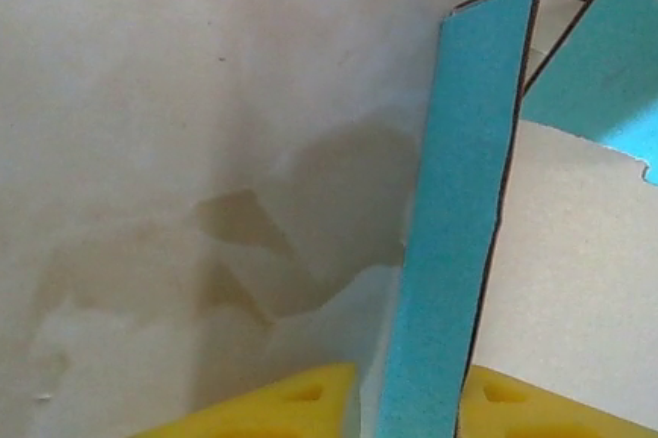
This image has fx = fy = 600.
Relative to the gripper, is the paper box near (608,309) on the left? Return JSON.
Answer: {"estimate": false}
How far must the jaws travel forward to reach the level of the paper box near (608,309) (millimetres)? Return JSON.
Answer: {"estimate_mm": 41}
